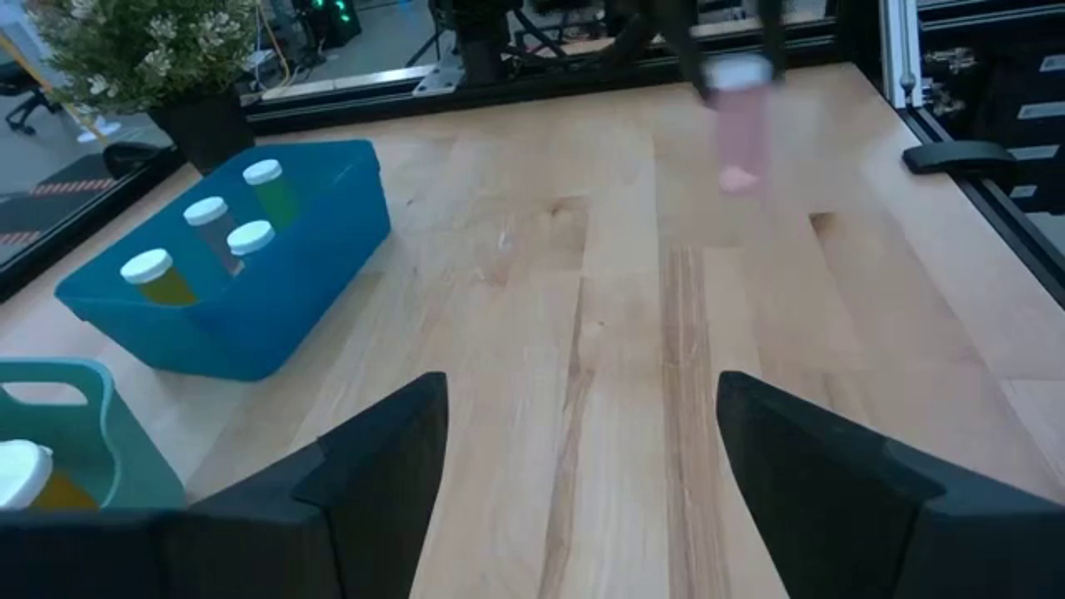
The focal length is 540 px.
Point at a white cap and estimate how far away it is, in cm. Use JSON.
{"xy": [250, 238], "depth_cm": 31.5}
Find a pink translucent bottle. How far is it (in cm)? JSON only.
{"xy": [738, 74], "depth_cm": 24.1}
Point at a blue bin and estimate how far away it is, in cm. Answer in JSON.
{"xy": [227, 338], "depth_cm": 28.6}
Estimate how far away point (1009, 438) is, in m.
0.21
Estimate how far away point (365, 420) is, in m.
0.08
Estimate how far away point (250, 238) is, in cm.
31.5
